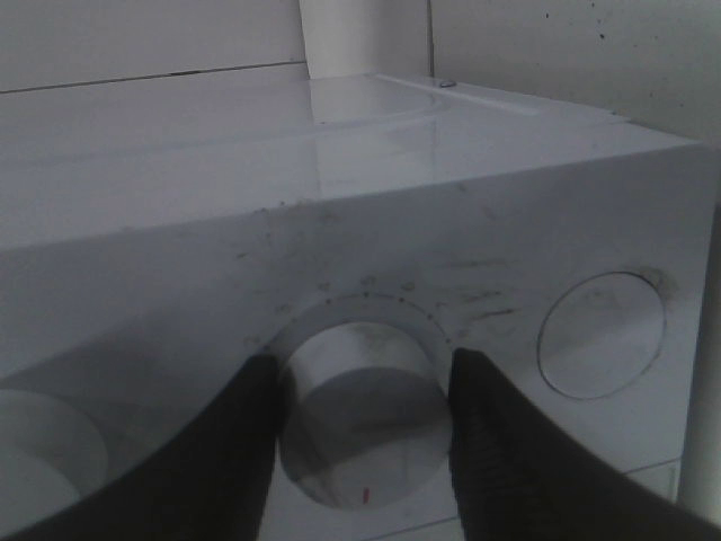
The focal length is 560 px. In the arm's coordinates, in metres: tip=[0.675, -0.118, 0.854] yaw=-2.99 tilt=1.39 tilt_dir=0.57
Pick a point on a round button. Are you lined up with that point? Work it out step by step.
Round button: at (602, 333)
Spot straight below the gripper: (361, 394)
Gap right in the image ≈ -0.009 m, after correcting for the viewing angle (in raw pixels, the point is right of the landing spot)
Gap up in the image ≈ -0.007 m, after correcting for the viewing angle (in raw pixels, the point is above the landing spot)
Image right, in the arm's axes = (cos(yaw), sin(yaw)) = (cos(-2.99), sin(-2.99)) = (-0.989, -0.151)
Image up, in the arm's axes = (-sin(yaw), cos(yaw)) = (0.151, -0.989)
Move = gap right * image right + gap up * image up = -0.009 * (-0.989, -0.151) + (-0.007) * (0.151, -0.989) = (0.008, 0.008) m
New position = tip + move = (0.675, -0.118) + (0.008, 0.008) = (0.683, -0.110) m
Length of the move = sqrt(0.008^2 + 0.008^2) = 0.011 m
Lined up (within 0.02 m)? 0.011 < 0.02, so yes
